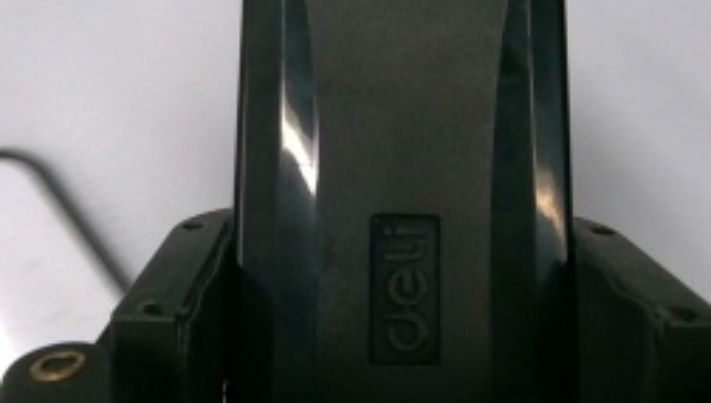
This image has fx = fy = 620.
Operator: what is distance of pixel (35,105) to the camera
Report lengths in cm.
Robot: Roughly 18.3cm.
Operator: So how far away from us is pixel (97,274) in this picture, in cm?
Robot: It's 16.3cm away.
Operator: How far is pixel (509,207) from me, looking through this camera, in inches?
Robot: Around 3.1in.
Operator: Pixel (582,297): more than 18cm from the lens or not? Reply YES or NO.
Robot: NO.
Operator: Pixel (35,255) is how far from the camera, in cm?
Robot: The depth is 16.5cm.
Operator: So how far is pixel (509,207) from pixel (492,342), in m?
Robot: About 0.017m, straight-line.
